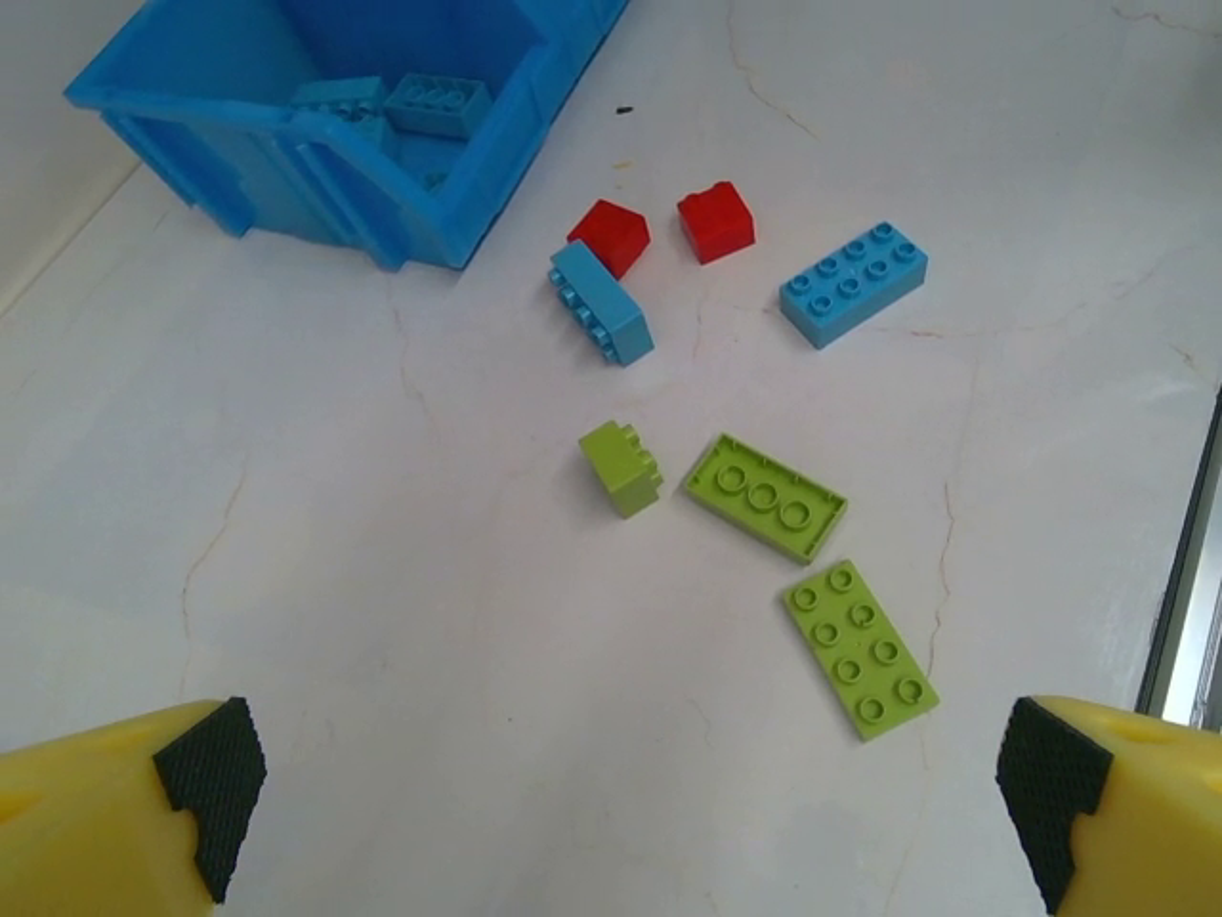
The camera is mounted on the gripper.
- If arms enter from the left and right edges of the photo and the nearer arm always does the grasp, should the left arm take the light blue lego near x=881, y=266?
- no
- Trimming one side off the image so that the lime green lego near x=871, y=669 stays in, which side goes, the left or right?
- left
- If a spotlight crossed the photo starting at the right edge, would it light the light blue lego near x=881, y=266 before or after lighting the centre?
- before
